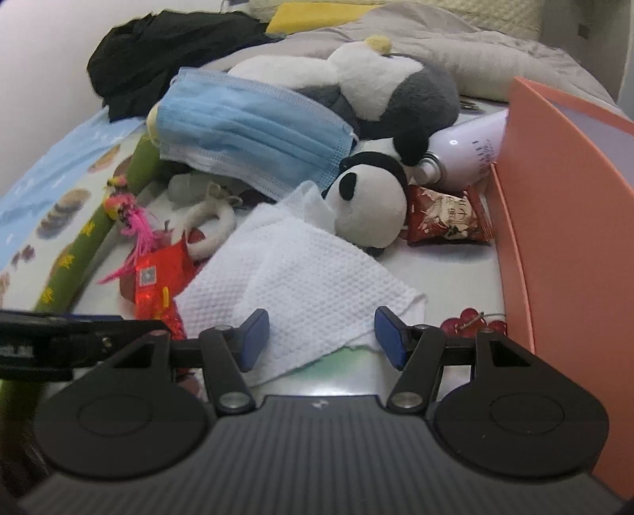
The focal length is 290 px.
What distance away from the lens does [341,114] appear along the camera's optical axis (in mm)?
248

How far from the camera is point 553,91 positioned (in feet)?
0.530

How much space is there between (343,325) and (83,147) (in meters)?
0.647

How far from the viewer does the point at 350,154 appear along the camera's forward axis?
0.790ft

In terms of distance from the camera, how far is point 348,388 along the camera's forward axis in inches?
5.54

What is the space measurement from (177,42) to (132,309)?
630mm

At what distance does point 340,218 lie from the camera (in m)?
0.190

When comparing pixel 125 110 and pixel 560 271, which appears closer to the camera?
pixel 560 271

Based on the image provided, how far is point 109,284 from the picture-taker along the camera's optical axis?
0.200 metres

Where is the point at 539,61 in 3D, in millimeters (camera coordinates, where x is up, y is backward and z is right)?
(375, -389, 448)

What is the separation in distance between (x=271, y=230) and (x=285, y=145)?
6.8 cm

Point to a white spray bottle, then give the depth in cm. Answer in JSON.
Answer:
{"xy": [464, 154], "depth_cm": 22.2}

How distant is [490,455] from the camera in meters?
0.035

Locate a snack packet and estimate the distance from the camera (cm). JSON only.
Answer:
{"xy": [447, 222], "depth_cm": 20.2}

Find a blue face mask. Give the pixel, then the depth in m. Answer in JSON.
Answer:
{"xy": [253, 138], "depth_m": 0.213}

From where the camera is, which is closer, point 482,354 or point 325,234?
point 482,354

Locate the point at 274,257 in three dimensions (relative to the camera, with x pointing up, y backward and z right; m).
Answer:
(-0.009, -0.196, -0.032)

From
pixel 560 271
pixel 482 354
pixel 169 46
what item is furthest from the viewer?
pixel 169 46

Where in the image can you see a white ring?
(209,226)

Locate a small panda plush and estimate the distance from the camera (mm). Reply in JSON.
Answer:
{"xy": [368, 206], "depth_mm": 182}

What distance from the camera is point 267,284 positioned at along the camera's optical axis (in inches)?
7.13

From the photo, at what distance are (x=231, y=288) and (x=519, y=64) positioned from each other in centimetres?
59.6

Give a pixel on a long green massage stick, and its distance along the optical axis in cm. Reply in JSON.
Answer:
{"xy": [79, 253], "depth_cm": 19.0}
